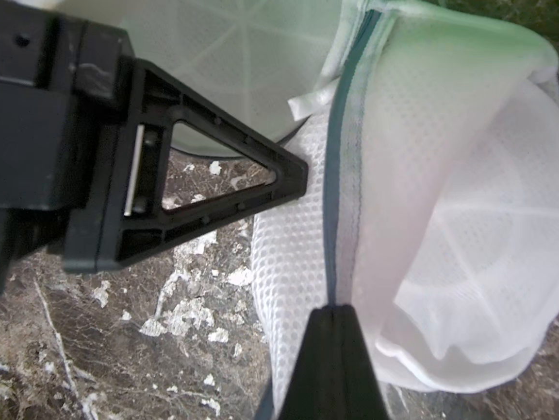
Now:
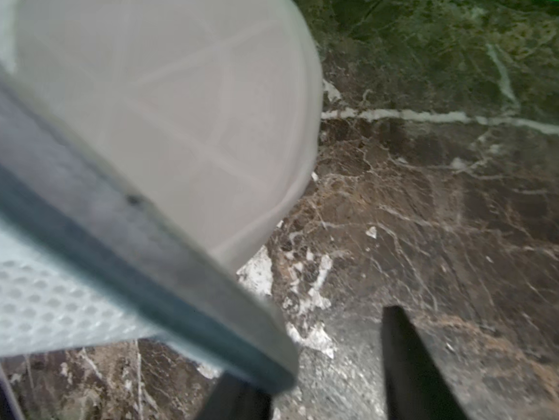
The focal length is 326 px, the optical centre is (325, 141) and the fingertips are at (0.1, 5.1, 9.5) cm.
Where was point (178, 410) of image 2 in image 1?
[122, 374]
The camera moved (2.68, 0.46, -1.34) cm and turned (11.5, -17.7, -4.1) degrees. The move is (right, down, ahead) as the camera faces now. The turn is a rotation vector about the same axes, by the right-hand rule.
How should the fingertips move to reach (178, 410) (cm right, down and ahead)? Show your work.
Same point in image 1: (122, 374)
Lens distortion: small, but non-square pixels can throw off triangulation
Depth by eye: about 24.9 cm
Right of the camera: about -11.3 cm
Down from the camera: about 19.1 cm
Offset = (right, down, depth) - fingertips = (-11.3, 19.1, 24.9) - (0.1, 5.1, 9.5) = (-11.4, 14.0, 15.4) cm
Between the fingers? no
